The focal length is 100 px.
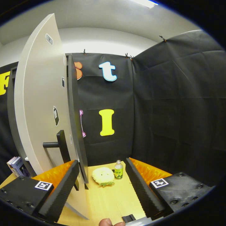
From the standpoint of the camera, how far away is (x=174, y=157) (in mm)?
679

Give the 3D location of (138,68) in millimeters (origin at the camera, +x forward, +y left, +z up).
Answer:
(1029, -297, 565)

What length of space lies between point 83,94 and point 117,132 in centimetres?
56.8

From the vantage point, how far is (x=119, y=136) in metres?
1.074

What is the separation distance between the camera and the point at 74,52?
0.863 m

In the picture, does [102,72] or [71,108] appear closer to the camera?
[71,108]

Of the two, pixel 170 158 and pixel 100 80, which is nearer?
pixel 170 158

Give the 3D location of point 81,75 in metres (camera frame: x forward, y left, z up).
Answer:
(0.902, 0.297, 0.425)

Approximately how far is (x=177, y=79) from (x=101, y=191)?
105.7 cm

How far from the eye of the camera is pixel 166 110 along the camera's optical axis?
0.792 meters

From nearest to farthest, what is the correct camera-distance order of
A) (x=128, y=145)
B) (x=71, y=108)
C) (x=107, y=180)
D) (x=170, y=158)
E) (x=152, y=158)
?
(x=71, y=108), (x=107, y=180), (x=170, y=158), (x=152, y=158), (x=128, y=145)

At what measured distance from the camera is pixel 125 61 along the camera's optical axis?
3.547 ft

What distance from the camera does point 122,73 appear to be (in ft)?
3.484

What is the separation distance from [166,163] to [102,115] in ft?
2.697

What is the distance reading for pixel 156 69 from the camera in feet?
2.658

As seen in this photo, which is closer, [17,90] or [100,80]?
[17,90]

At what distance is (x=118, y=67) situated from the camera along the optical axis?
1.047 meters

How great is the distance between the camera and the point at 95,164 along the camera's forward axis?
97.9 cm

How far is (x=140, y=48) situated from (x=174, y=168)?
165.8cm

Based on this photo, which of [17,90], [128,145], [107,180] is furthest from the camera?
[128,145]

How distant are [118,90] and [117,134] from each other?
53.5 centimetres

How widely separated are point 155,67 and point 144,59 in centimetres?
19.1

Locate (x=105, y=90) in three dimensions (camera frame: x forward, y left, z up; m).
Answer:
(0.999, 0.073, 0.252)
